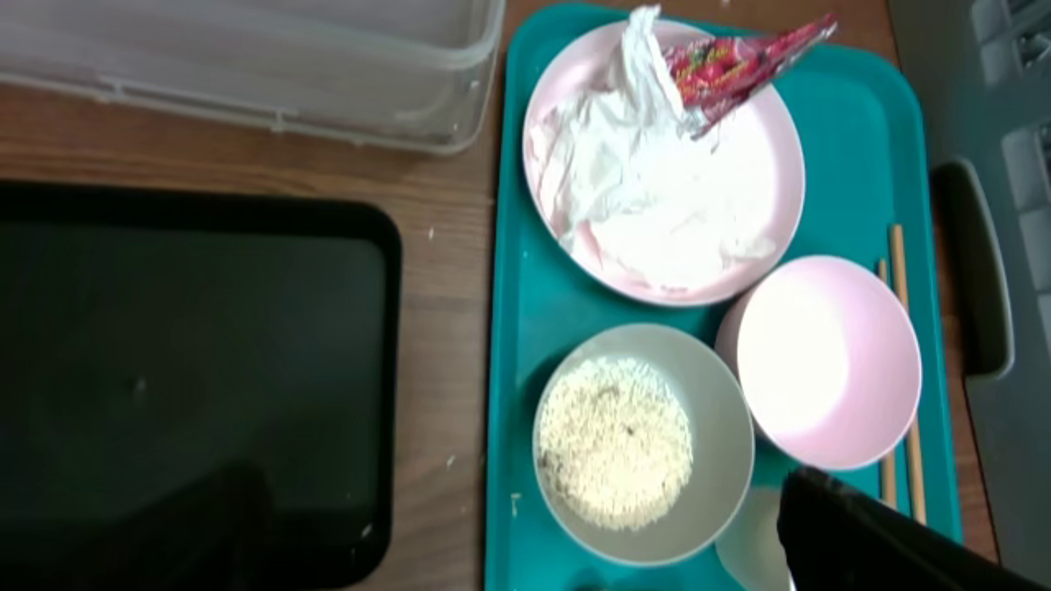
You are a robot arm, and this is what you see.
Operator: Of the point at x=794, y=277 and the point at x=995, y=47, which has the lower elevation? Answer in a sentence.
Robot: The point at x=794, y=277 is lower.
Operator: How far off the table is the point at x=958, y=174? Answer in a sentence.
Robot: Its height is 0.02 m.
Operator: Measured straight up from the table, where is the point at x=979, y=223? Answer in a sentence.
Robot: It's 0.03 m up.
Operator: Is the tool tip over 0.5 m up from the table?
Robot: No.
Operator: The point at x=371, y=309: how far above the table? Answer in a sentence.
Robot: Its height is 0.00 m.
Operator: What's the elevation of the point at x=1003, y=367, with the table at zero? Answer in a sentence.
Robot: It's 0.03 m up.
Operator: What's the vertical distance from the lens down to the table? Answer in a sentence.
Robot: The camera is at 0.31 m.
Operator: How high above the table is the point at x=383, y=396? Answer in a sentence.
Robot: It's 0.00 m up.
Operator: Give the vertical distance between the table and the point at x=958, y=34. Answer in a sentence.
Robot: Its height is 0.04 m.
